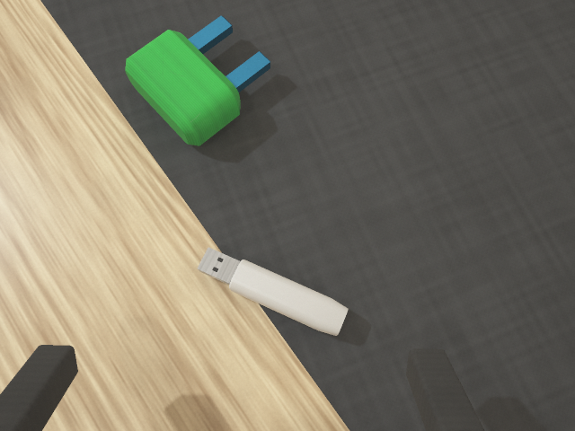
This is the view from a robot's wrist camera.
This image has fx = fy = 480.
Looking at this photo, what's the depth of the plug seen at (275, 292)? 15.1 cm
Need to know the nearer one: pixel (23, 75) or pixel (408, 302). Pixel (408, 302)
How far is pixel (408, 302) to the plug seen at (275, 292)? 4.6 cm
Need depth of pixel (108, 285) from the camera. 16.1 cm
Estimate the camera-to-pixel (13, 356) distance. 15.4 cm
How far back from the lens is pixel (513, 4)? 19.9 cm
